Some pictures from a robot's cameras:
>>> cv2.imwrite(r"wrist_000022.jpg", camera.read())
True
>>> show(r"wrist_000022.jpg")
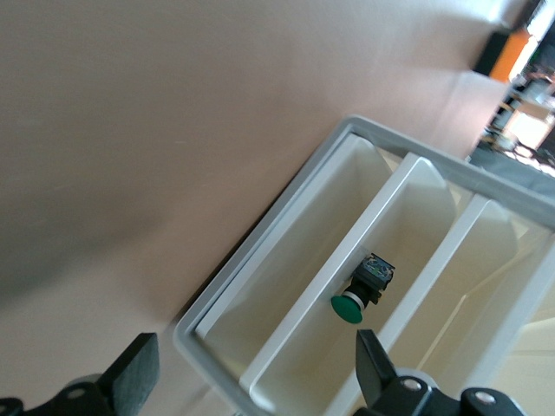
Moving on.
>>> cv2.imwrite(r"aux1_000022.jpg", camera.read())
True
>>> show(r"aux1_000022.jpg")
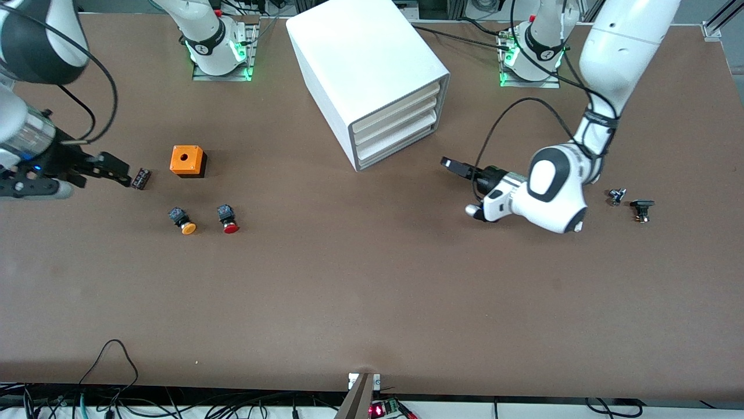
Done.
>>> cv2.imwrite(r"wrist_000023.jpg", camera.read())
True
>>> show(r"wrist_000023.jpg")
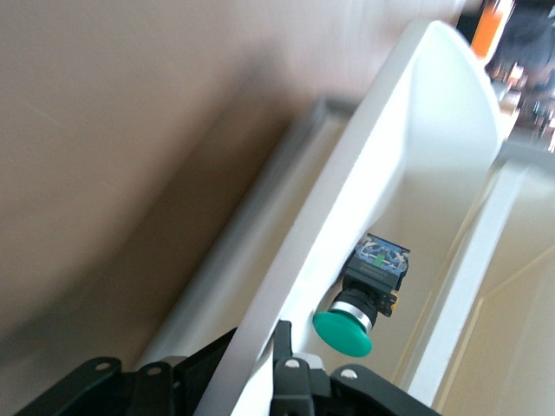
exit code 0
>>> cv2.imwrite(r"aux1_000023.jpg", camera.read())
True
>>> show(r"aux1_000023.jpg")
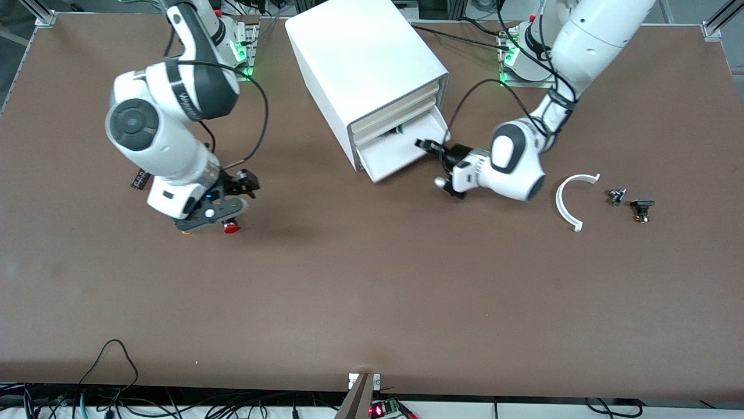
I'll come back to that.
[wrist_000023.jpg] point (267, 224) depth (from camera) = 25.4 cm
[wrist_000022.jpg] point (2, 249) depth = 15.9 cm
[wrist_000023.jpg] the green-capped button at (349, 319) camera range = 19.8 cm
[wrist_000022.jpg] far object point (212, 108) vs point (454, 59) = point (454, 59)
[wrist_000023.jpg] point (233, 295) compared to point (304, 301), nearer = point (304, 301)
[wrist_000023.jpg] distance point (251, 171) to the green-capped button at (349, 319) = 12.0 cm
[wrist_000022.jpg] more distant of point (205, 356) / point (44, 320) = point (205, 356)
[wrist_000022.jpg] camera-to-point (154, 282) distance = 26.4 cm
